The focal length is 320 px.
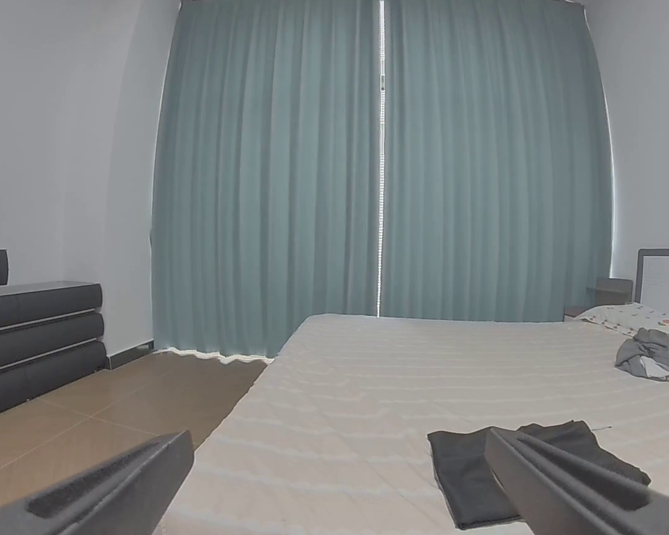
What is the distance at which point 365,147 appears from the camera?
2000 mm

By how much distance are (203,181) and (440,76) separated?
1.77 m

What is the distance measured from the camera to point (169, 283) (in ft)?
7.15

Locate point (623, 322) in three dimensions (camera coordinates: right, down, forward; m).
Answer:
(1.457, 0.261, 1.256)

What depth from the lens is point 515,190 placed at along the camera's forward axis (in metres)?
1.91

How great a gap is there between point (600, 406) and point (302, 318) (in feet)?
5.68

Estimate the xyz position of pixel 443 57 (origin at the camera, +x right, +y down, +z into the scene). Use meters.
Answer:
(0.743, -1.453, 1.918)

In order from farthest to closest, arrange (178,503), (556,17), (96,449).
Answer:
(556,17) → (96,449) → (178,503)

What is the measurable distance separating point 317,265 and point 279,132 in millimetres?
928

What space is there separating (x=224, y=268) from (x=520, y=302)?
2007 millimetres

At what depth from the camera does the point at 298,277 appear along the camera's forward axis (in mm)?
2082

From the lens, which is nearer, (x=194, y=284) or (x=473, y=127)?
(x=473, y=127)

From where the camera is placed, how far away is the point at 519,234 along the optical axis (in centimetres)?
192.1

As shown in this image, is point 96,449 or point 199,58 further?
point 199,58

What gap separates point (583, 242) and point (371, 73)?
185.0cm

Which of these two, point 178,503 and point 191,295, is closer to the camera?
point 178,503

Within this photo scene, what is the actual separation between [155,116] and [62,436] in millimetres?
2134

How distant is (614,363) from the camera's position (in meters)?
0.85

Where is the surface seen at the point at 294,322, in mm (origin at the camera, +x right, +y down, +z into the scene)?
(-265, 363, 2097)

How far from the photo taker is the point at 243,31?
80.88 inches

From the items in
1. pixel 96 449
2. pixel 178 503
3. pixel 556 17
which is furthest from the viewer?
pixel 556 17

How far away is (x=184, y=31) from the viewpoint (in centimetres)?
209.6

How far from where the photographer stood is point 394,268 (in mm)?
2012
